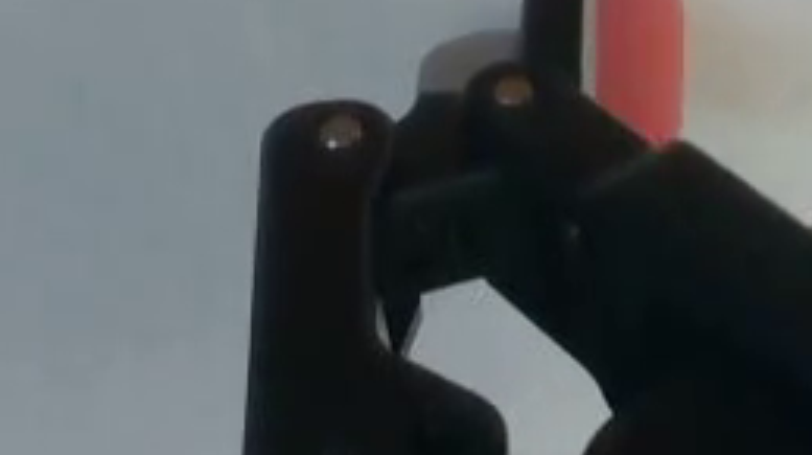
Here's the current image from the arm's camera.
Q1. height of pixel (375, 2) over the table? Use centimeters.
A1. 0.0

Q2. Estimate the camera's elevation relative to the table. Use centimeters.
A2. 38.1

